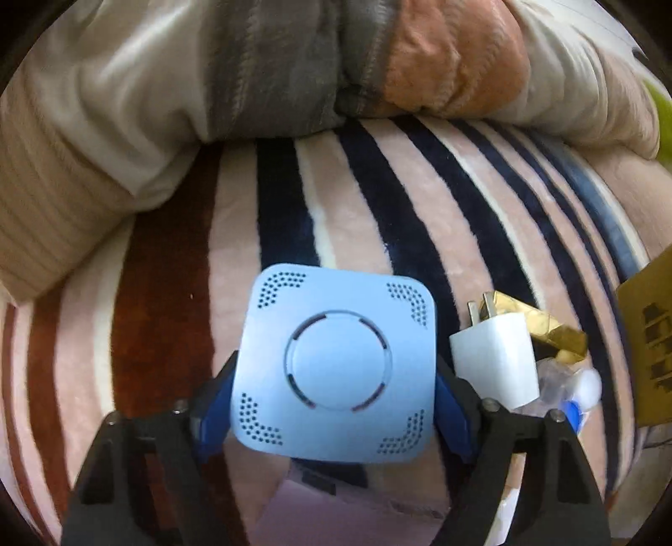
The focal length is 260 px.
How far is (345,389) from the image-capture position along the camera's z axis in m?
0.087

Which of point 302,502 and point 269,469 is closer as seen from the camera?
point 302,502

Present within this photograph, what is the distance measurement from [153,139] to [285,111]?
0.316ft

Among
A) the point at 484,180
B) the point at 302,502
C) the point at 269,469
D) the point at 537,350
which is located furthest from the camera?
the point at 484,180

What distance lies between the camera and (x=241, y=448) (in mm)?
98

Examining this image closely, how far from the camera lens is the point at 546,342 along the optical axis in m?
0.109

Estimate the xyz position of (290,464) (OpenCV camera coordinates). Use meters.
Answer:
(-0.021, 0.082, 0.096)

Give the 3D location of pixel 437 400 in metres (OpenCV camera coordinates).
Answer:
(0.040, 0.046, 0.089)

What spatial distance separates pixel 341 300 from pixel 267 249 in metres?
0.067

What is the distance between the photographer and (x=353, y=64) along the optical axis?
0.467 feet

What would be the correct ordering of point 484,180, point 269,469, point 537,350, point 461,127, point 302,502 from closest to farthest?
point 302,502
point 269,469
point 537,350
point 484,180
point 461,127

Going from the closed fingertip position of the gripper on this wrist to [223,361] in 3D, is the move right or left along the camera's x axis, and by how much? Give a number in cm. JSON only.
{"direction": "left", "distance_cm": 5.6}

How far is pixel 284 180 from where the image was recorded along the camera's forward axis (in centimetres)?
17.3

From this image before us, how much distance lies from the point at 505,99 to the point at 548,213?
0.121m

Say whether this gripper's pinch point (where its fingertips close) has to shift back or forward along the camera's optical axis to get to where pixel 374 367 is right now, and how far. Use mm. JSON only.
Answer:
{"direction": "back", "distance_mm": 40}

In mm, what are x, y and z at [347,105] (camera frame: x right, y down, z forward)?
(11, -158, 188)

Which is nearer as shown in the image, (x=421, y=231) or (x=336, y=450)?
(x=336, y=450)

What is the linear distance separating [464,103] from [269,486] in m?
0.332

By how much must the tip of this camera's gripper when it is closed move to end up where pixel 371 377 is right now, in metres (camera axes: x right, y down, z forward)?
(0.013, -0.001, -0.041)

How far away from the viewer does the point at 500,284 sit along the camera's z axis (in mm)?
139

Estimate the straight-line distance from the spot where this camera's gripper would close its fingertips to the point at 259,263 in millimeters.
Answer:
64

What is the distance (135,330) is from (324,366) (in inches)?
4.69

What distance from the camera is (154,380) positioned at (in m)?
0.108

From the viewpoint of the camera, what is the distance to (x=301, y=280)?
10.3 cm

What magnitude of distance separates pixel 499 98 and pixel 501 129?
0.085 meters

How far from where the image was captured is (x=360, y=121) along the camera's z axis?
8.47 inches

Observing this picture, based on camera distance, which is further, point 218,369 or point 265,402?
point 218,369
